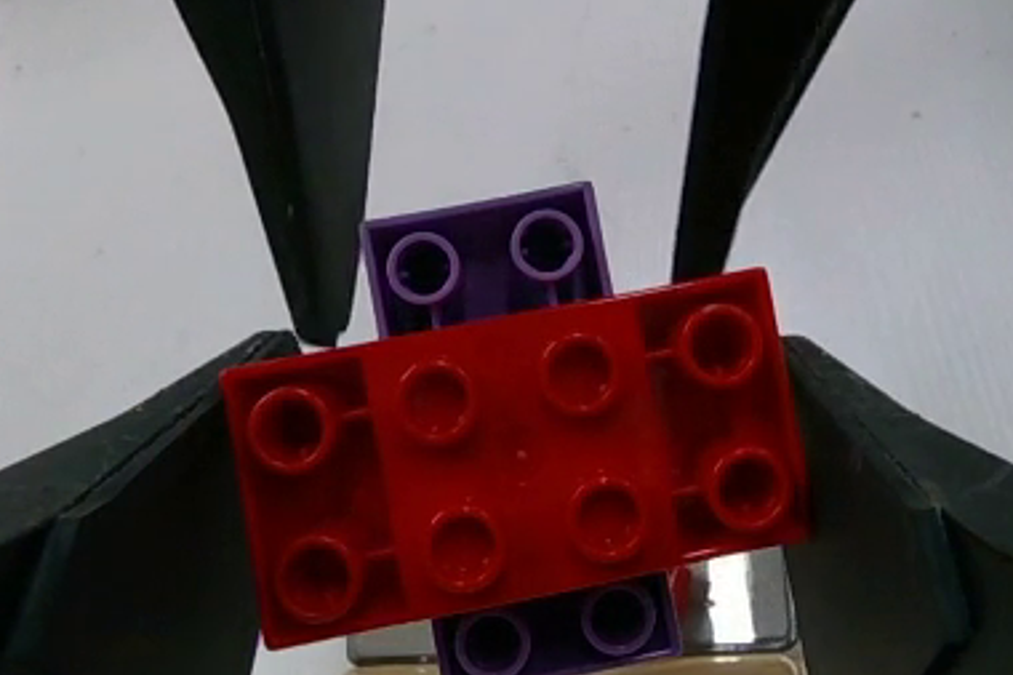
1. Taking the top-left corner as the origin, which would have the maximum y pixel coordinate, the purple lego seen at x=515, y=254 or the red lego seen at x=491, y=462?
The red lego.
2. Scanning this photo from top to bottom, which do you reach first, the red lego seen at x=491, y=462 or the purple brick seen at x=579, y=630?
The red lego.
